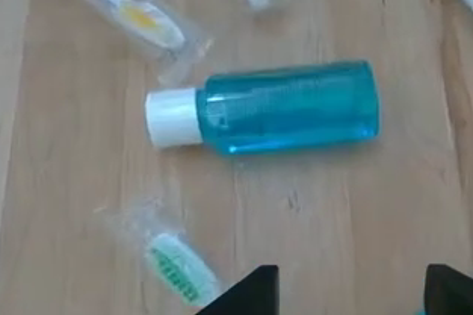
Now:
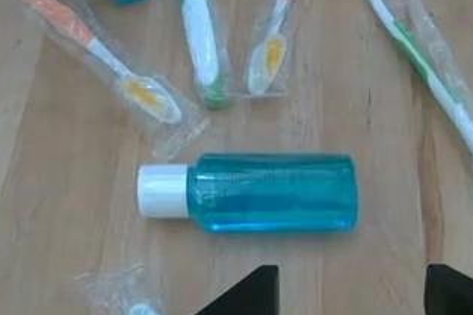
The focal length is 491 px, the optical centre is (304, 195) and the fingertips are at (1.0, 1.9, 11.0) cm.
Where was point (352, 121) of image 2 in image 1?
[366, 25]
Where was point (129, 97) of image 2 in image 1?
[127, 25]
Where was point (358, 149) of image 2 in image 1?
[375, 53]
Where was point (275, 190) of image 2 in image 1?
[290, 106]
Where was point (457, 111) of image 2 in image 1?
out of view
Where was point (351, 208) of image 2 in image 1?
[372, 116]
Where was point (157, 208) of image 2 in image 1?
[169, 136]
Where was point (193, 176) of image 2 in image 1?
[203, 99]
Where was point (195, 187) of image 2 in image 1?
[206, 110]
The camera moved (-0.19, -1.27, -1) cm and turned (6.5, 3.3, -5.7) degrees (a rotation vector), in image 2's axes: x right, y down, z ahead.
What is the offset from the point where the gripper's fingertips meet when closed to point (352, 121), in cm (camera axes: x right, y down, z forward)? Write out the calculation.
Same point in image 1: (366, 25)
Lens distortion: small
Without the rotation = (366, 25) rotated by (-6.5, -3.3, 5.7) degrees = (349, 91)
Shift in y = 91 - 121 = -30 px
Pixels from centre = 91 - 195 = -104 px
Depth = (focal length · move down - pixels from centre · move ahead) / shift = (491 · (-1.27) - (-104) · (-1)) / (-30) = (-623.57 - 104) / (-30) = -727.57 / (-30) = 24.3 cm
Right of the camera = (x - centre x) · depth / focal length = (352 - 304) · 24.3 / 491 = 2.4 cm
Down from the camera = (y - centre y) · depth / focal length = (121 - 195) · 24.3 / 491 = -3.7 cm
Offset = (right, down, depth) - fingertips = (2.4, -3.7, 24.3) - (1.0, 1.9, 11.0) = (1.4, -5.6, 13.3) cm
Between the fingers? no
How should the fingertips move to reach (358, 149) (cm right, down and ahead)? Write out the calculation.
Same point in image 1: (375, 53)
Lens distortion: small
Without the rotation = (375, 53) rotated by (-6.5, -3.3, 5.7) degrees = (356, 118)
Shift in y = 118 - 149 = -31 px
Pixels from centre = 118 - 195 = -77 px
Depth = (focal length · move down - pixels from centre · move ahead) / shift = (491 · (-1.27) - (-77) · (-1)) / (-31) = (-623.57 - 77) / (-31) = -700.57 / (-31) = 22.6 cm
Right of the camera = (x - centre x) · depth / focal length = (358 - 304) · 22.6 / 491 = 2.5 cm
Down from the camera = (y - centre y) · depth / focal length = (149 - 195) · 22.6 / 491 = -2.1 cm
Offset = (right, down, depth) - fingertips = (2.5, -2.1, 22.6) - (1.0, 1.9, 11.0) = (1.5, -4.0, 11.6) cm
Between the fingers? no
